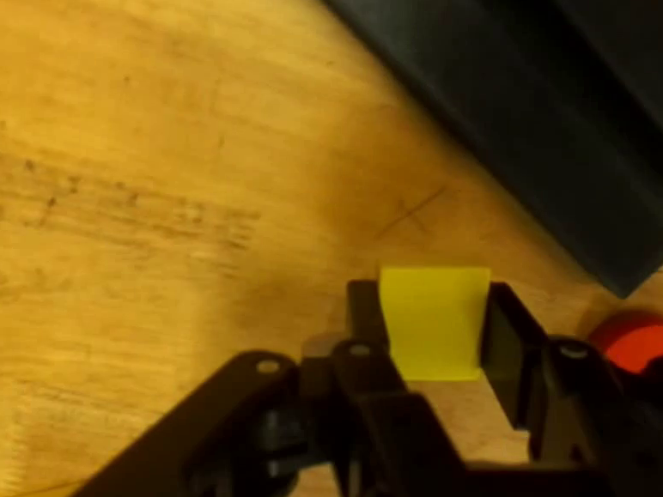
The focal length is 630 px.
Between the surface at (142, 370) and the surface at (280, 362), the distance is 9.2 centimetres.
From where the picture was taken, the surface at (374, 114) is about 17.7 centimetres away.
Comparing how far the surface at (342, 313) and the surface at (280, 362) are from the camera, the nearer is the surface at (280, 362).
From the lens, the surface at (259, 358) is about 12.0 centimetres away.
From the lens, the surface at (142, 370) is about 19.7 centimetres away.
